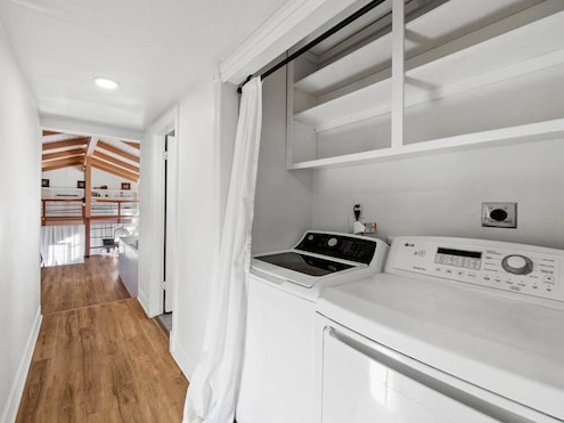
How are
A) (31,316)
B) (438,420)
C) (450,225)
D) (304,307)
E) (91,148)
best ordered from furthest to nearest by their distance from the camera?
(91,148) → (31,316) → (450,225) → (304,307) → (438,420)

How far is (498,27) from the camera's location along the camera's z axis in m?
1.17

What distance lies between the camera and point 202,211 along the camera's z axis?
176cm

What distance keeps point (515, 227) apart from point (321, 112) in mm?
1066

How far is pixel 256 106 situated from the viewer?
1.43m

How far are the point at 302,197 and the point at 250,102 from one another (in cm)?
72

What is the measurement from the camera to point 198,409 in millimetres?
1502

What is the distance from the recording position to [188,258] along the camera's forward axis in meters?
1.98

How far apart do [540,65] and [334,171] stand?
0.96 m

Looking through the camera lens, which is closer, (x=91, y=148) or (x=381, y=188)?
(x=381, y=188)

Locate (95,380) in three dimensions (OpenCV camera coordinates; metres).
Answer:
(-1.35, 1.20, 1.75)

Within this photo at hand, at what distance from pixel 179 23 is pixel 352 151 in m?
1.18

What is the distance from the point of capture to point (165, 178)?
283 centimetres

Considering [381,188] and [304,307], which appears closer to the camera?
[304,307]

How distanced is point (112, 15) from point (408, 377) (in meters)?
1.79

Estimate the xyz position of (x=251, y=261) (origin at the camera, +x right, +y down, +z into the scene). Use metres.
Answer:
(-0.19, 0.28, 1.48)

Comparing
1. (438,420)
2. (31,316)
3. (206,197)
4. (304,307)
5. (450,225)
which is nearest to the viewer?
(438,420)

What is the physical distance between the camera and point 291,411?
1166 millimetres

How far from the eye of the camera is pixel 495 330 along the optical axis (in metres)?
0.79

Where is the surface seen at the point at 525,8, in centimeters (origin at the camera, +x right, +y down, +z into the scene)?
(91, -78, 110)

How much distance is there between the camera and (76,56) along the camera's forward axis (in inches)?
55.7

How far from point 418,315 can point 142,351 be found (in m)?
2.25

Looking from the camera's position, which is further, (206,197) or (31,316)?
(31,316)
